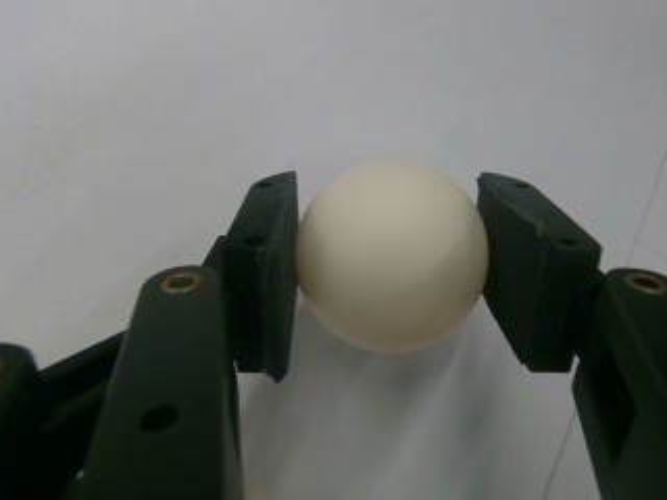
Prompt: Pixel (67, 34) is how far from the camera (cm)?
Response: 14.8 cm

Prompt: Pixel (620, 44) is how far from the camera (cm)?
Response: 17.3 cm

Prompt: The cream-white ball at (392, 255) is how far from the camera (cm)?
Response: 7.1 cm

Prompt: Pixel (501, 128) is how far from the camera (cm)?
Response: 15.0 cm

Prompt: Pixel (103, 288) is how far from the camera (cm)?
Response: 11.6 cm

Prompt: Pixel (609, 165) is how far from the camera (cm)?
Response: 14.8 cm

